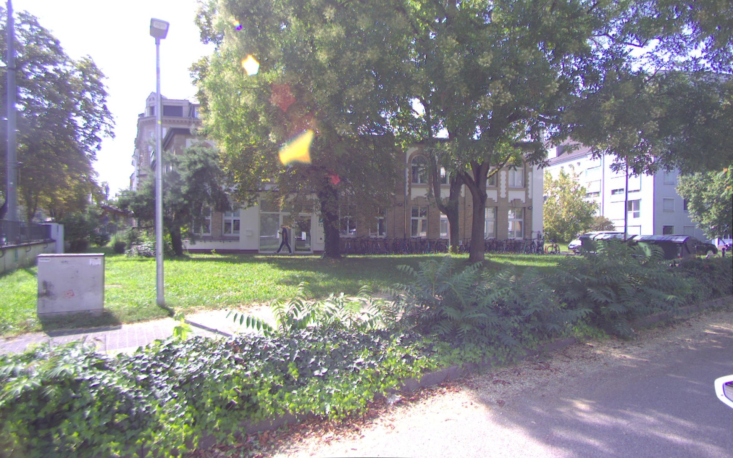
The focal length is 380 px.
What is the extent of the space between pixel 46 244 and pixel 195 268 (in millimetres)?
11169

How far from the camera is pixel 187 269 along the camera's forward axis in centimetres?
1141

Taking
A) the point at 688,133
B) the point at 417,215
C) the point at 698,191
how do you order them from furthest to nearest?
the point at 698,191 > the point at 417,215 > the point at 688,133

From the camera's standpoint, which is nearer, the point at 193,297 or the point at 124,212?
the point at 193,297

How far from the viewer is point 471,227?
1350cm

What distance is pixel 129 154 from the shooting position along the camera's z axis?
75993mm

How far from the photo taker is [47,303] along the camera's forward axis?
5549 mm

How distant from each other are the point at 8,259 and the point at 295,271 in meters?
8.73

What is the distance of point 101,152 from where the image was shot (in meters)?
29.6

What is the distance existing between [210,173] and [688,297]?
20.0 m

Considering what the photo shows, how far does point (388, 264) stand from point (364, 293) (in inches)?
197

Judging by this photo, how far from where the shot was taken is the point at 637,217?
4561 cm

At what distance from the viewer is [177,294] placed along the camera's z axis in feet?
24.9

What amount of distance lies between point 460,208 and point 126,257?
2002 cm

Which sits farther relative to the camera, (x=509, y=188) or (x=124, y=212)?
(x=509, y=188)

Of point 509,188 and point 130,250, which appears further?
point 509,188

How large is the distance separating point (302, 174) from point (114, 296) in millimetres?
6242

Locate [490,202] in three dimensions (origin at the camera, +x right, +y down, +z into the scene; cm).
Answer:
(863, -201, 2683)

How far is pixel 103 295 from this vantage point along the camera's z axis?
7047mm

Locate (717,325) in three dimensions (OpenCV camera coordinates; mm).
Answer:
(5757, 1488, 6208)

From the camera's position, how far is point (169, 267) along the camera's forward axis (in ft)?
38.7

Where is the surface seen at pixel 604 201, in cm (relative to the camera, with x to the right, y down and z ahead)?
(3150, -386, 5035)

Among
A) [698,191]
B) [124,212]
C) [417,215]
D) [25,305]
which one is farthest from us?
[698,191]
